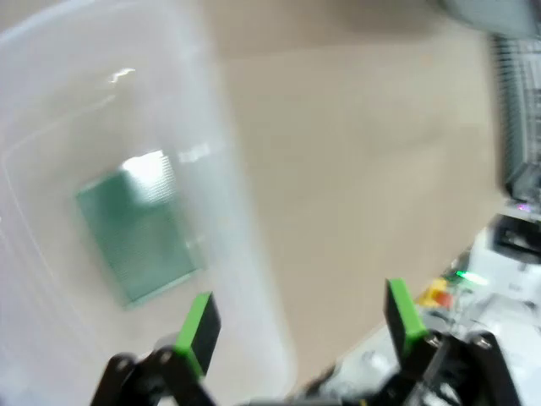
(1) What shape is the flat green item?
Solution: Rectangular
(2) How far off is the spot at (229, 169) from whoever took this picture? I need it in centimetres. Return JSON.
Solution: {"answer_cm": 28.5}
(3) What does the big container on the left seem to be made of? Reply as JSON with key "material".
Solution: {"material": "plastic"}
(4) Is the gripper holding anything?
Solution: No, it's empty.
